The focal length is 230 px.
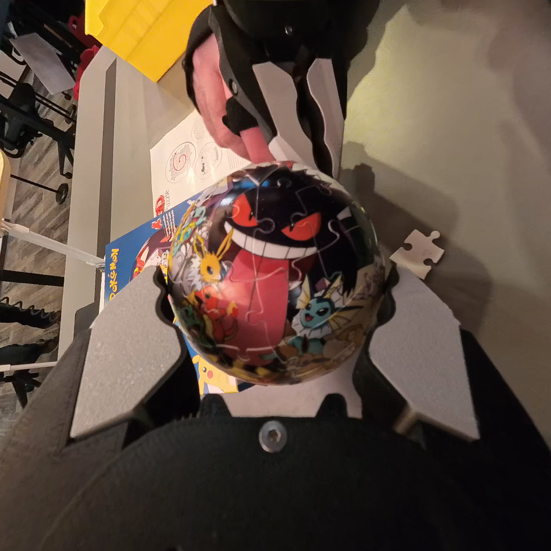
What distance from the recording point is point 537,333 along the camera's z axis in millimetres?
136

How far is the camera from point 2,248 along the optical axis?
3366 millimetres

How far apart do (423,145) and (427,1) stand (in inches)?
5.27

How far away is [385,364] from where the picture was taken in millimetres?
68

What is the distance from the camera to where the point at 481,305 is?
15.0 cm

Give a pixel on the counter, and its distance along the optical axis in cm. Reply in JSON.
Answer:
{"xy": [477, 149], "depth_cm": 16.5}

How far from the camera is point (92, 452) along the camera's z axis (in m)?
0.05

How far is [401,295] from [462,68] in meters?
0.21

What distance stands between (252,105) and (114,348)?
0.15 m

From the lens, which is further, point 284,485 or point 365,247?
point 365,247

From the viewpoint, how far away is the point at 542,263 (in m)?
0.14

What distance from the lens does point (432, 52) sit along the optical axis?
0.623ft

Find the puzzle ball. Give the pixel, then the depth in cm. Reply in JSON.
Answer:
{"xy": [277, 274], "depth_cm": 8.8}

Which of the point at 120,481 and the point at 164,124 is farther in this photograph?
the point at 164,124

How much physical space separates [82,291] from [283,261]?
20.11 inches

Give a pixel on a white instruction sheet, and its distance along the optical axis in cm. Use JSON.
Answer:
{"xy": [184, 161], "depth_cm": 34.0}

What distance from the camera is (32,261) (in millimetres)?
2715

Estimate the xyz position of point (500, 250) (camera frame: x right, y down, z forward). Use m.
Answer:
(0.146, -0.016, 0.150)

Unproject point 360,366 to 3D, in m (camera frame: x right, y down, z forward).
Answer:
(0.026, 0.028, 0.070)

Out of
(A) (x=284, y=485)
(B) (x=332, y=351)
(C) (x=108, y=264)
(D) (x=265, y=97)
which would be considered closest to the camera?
(A) (x=284, y=485)
